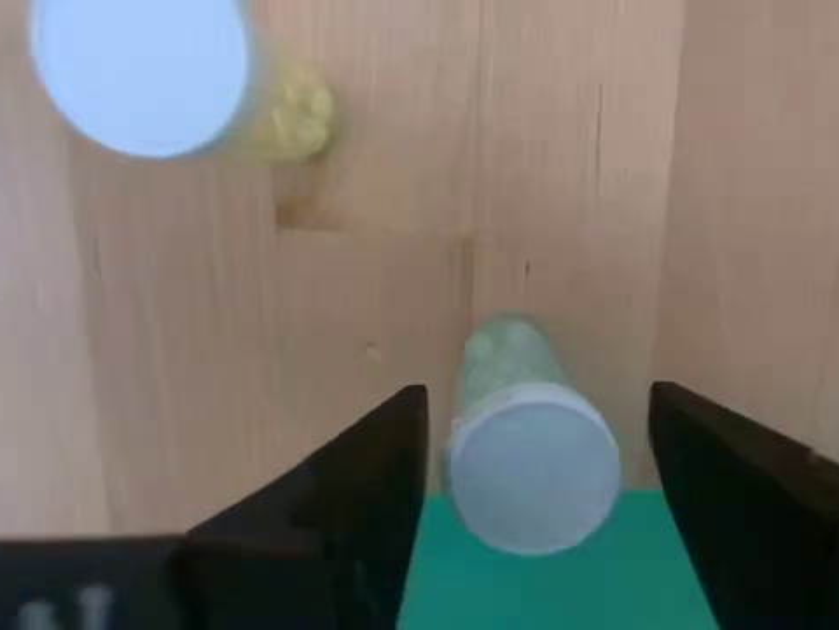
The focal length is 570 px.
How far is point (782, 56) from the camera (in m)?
0.133
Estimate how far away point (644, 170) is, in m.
0.137
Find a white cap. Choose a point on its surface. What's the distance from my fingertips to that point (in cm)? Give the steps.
Where the fingertips would meet: pixel (546, 411), depth: about 10.9 cm
White cap: pixel (140, 60), depth: about 6.9 cm
Forward = object depth - fingertip depth = 6.9 - 10.9 = -4.0 cm
Right of the fingertips: about -5.4 cm
Down from the fingertips: about -5.0 cm
Distance = sqrt(forward^2 + right^2 + down^2) = sqrt((-4.0)^2 + (-5.4)^2 + (-5.0)^2) = 8.4 cm
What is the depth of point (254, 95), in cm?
7.4
